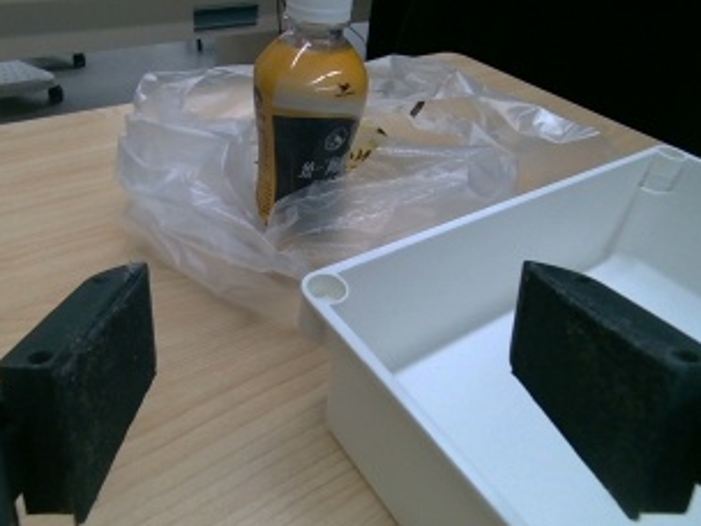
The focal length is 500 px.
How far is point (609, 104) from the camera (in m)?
1.266
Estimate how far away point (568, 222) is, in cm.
30.0
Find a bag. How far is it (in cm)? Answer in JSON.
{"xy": [185, 183], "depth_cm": 24.1}
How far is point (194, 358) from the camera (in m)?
0.266
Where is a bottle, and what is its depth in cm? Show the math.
Position in the image: (310, 114)
Edge pixels: (254, 104), (365, 104)
Size in pixels = 365 - 254 = 111 px
True size: about 5.5 cm
Distance from the camera = focal length * true size / size in pixels = 500 * 5.5 / 111 = 24.8 cm
